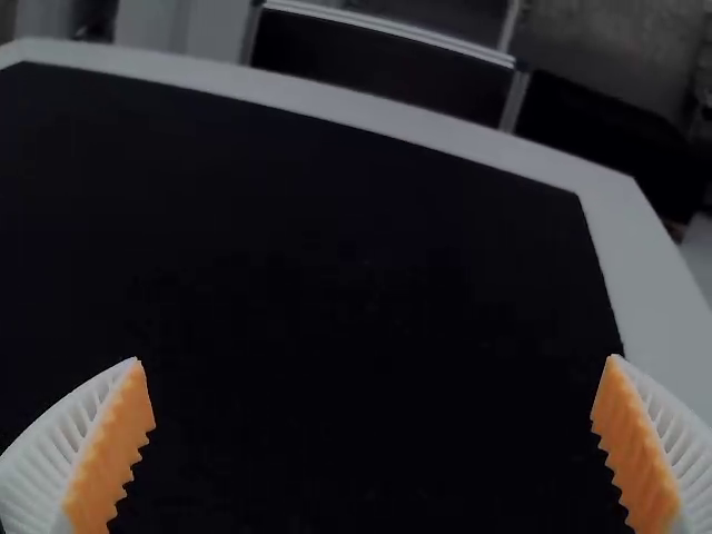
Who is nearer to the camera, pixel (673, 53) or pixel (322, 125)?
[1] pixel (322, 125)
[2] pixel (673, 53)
1
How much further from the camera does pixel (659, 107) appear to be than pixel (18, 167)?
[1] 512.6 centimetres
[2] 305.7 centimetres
2
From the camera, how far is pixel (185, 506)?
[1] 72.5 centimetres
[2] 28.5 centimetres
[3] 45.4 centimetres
2
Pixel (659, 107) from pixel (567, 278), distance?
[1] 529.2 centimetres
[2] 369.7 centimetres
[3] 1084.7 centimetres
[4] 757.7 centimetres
2
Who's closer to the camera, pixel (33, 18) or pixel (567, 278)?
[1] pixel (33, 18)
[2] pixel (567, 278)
2
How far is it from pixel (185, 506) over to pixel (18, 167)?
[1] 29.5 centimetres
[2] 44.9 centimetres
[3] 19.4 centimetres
2
